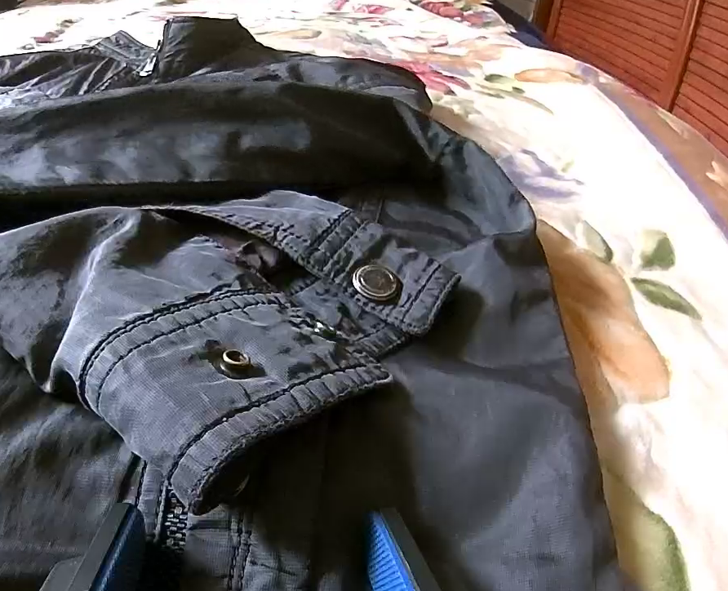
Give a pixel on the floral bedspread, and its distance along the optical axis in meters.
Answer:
[690,355], 0.225 meters

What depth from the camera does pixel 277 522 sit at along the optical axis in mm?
102

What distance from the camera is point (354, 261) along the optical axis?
182 mm

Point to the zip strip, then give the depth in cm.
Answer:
[168, 569], 9.0 cm

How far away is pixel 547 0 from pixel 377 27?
2.812ft

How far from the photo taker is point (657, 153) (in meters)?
0.432

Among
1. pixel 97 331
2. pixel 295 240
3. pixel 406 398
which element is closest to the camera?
pixel 97 331

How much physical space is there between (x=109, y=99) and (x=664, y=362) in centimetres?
28.2

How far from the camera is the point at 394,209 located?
221mm

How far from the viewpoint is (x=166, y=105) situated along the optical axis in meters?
0.197

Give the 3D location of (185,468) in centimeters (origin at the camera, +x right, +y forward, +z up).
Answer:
(-3.4, 9.0, -3.3)

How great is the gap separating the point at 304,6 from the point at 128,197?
102.2cm

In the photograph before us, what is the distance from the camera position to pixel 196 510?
8.9 centimetres

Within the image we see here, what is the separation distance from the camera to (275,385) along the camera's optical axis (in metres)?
0.112

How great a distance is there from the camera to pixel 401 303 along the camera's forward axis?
0.173 m

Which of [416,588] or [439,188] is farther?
[439,188]

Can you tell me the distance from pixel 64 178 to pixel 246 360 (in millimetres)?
118

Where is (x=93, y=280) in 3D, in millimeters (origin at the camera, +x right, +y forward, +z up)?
(-77, 131, 7)

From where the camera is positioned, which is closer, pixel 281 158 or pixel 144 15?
pixel 281 158
